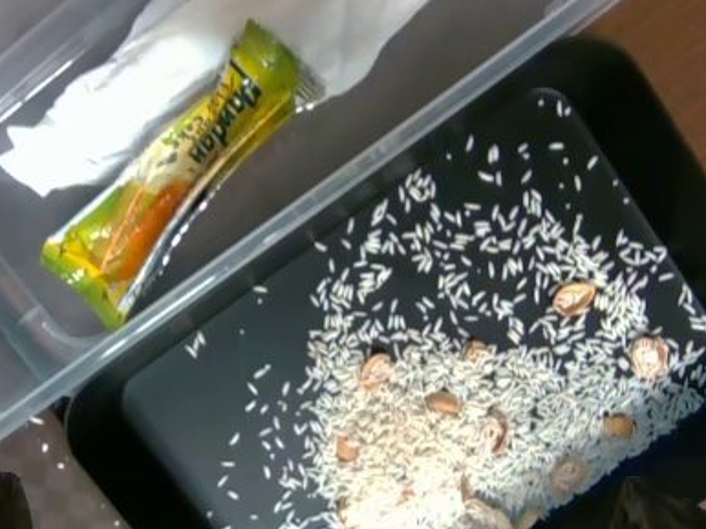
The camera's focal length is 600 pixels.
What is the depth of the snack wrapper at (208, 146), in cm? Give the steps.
Actual size: about 13.5 cm
Edge pixels: (75, 290), (295, 55)
Apparent size = sqrt((295 - 75)^2 + (290 - 55)^2) = 322 px
Depth = focal length * actual size / apparent size = 600 * 13.5 / 322 = 25.2 cm
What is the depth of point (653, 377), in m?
0.27
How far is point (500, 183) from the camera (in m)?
0.26
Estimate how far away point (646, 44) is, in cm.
25.7
